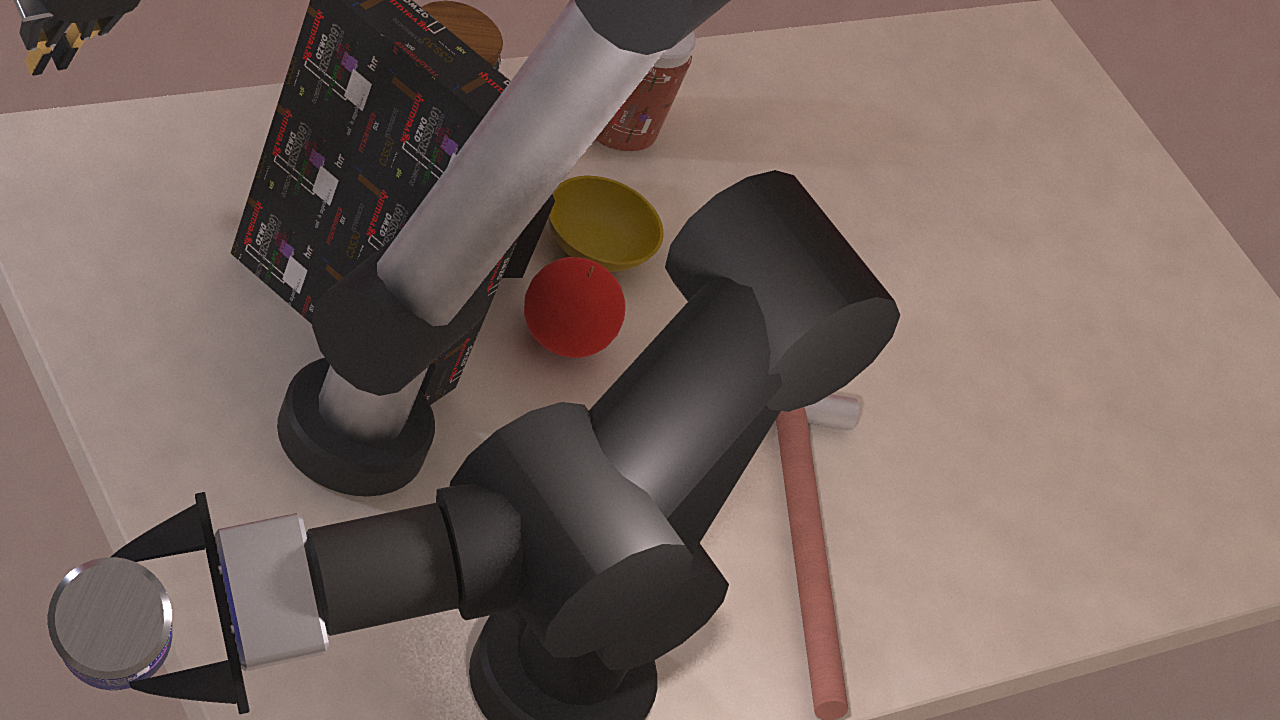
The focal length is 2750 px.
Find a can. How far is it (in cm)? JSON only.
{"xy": [111, 622], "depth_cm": 148.1}
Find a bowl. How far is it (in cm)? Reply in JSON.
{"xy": [605, 222], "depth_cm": 230.4}
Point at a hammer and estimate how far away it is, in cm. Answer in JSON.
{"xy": [814, 547], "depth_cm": 210.5}
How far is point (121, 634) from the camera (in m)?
1.481
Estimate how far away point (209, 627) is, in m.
1.905
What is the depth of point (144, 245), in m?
2.124
